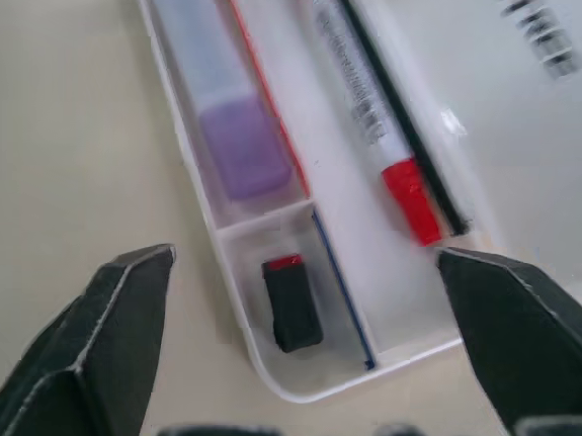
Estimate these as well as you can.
Does the camera see the red marker at pixel (366,104) from a shorter distance than the spot at (365,414)? (Y/N)
N.

Please determine how far apart the purple marker at pixel (225,104) and the red marker at pixel (366,104) are. Use centimetres.
Approx. 5.7 centimeters.

Straight-line distance, the spot at (229,255) to the spot at (350,300) (centimetres)?
Approx. 4.7 centimeters.

